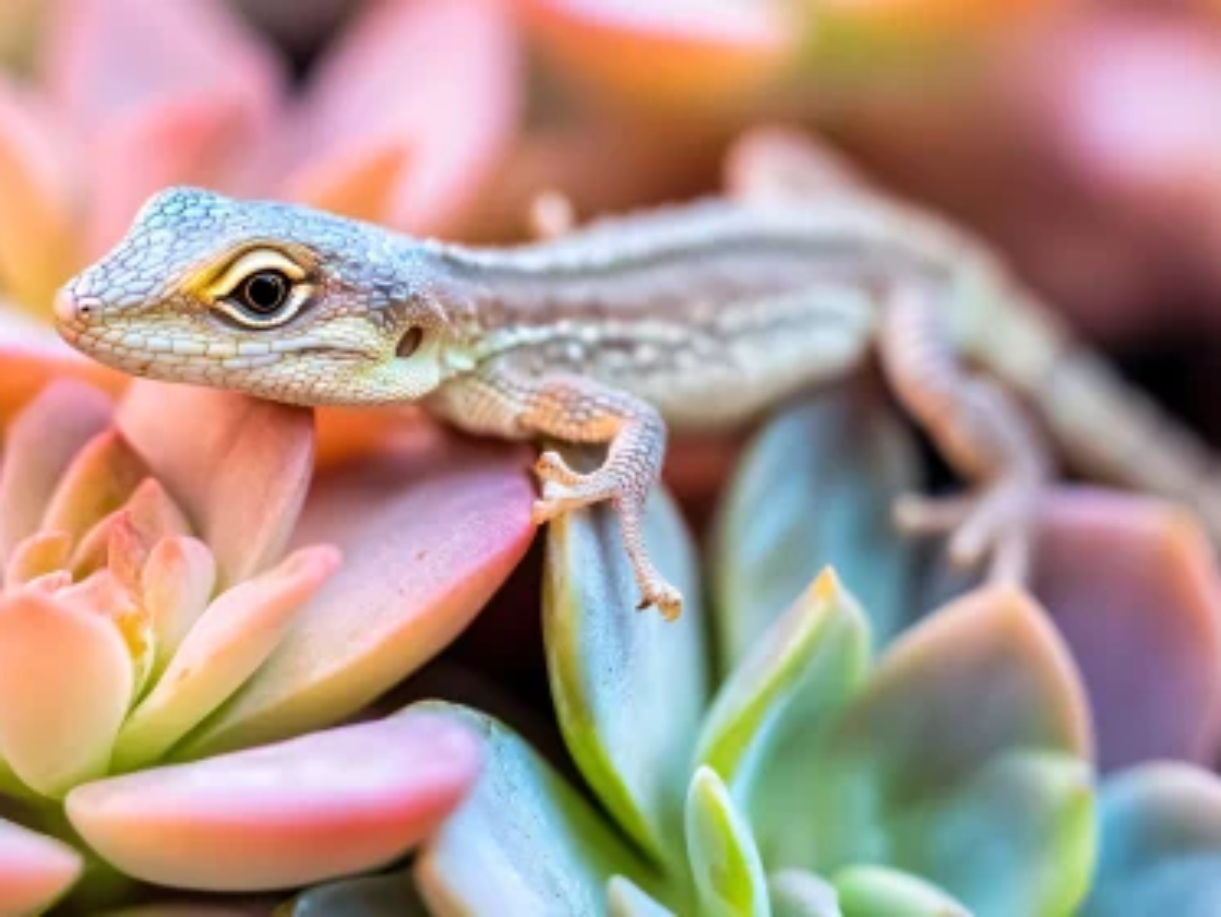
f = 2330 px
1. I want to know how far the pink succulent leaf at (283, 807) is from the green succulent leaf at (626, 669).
24 millimetres
